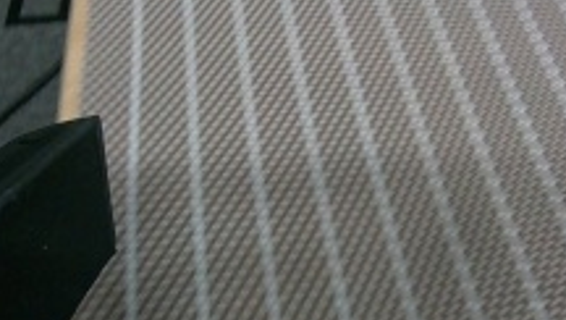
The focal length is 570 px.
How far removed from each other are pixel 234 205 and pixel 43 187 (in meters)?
0.054

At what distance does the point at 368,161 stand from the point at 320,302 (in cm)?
3.4

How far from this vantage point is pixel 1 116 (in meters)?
0.942

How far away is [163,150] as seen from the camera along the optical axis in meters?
0.132

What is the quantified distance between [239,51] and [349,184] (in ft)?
0.151

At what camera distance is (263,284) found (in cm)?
11.6

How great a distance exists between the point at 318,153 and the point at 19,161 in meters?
0.068

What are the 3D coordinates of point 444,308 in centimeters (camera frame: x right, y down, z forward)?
(3.2, 2.9, 11.3)

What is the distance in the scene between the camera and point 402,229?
121 mm

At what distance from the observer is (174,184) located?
0.127 metres

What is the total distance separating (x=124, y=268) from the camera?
0.390 feet

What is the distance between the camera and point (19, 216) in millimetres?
70

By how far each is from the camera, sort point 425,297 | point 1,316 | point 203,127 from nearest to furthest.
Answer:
point 1,316 < point 425,297 < point 203,127

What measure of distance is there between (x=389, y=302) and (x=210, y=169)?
0.048 metres

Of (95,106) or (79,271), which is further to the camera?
(95,106)

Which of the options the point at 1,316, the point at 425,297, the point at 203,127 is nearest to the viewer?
the point at 1,316

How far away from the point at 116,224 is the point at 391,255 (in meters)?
0.058

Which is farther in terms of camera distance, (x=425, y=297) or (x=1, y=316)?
(x=425, y=297)

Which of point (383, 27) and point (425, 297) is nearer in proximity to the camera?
point (425, 297)

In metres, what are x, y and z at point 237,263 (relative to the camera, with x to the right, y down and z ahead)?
(-0.009, 0.021, 0.118)

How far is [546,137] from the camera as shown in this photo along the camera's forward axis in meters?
0.131

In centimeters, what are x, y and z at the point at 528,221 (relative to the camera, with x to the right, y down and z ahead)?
(5.3, 1.3, 12.1)

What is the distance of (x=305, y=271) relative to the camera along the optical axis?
4.61 inches
